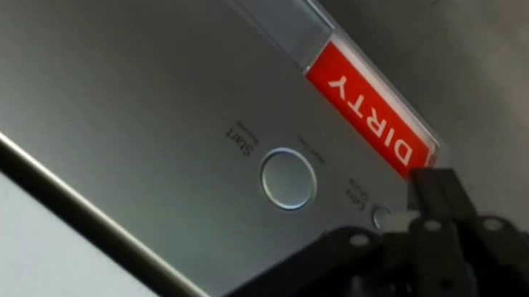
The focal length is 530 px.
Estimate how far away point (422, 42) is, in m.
0.903
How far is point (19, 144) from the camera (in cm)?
13.9
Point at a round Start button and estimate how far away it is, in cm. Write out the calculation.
Position in the image: (287, 178)
Edge pixels: (273, 150), (302, 207)
Span in pixels = √((302 - 273)² + (207 - 150)²) = 64 px
Real span ≈ 2.2 cm
Depth = focal length × real span / span in pixels = 530 × 2.2 / 64 = 18.2 cm
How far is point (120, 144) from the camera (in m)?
0.154
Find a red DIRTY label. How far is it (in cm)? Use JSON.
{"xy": [373, 109], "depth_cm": 24.5}
